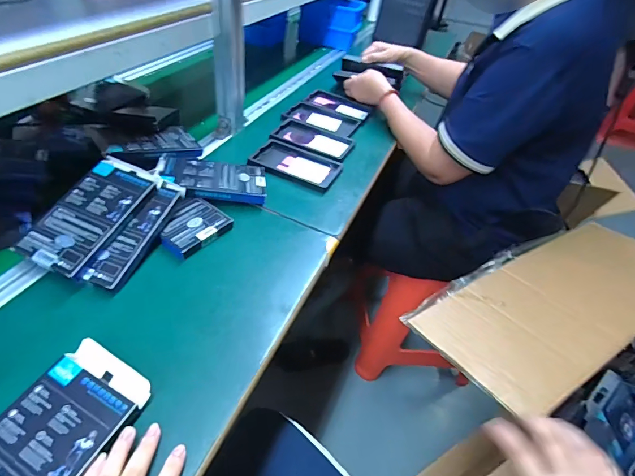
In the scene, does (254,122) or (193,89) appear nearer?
(254,122)

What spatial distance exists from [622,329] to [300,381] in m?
0.830

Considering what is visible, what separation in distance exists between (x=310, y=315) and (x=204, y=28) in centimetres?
104.0

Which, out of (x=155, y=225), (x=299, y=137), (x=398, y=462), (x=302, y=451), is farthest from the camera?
(x=398, y=462)

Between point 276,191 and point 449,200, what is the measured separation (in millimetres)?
395

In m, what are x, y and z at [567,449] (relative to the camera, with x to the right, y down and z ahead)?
(0.227, 0.194, 0.361)

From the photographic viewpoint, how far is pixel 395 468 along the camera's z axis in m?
1.107

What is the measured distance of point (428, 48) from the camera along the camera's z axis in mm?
1451

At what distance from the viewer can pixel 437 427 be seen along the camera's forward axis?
110.1 centimetres

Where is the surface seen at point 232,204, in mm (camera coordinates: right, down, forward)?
(-137, -53, 582)

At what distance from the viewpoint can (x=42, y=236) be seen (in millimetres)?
428

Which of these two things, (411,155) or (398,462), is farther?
(398,462)

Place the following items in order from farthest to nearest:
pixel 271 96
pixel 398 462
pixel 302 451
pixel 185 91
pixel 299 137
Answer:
pixel 185 91 → pixel 398 462 → pixel 271 96 → pixel 299 137 → pixel 302 451

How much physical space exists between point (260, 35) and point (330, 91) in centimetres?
45.2

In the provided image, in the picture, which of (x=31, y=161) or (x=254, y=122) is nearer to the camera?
(x=31, y=161)

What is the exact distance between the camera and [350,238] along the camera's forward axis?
1.388m

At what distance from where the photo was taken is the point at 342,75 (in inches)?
36.08

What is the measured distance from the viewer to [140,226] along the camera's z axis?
1.552 feet

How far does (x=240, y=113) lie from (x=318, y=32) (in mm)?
654

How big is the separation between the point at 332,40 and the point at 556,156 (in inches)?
31.75

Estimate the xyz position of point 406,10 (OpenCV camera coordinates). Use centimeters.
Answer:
(29.6, -77.0, 128.2)

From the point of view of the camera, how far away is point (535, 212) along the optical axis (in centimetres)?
76.4

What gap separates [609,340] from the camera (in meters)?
0.498
